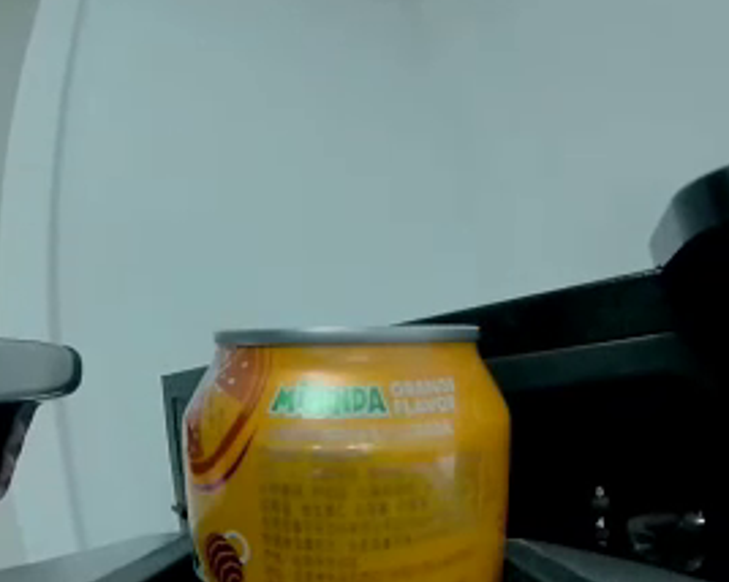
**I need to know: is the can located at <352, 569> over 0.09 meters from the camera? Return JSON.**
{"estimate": false}

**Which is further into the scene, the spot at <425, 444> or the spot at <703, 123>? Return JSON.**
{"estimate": "spot at <703, 123>"}

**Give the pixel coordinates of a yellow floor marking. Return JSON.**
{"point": null}

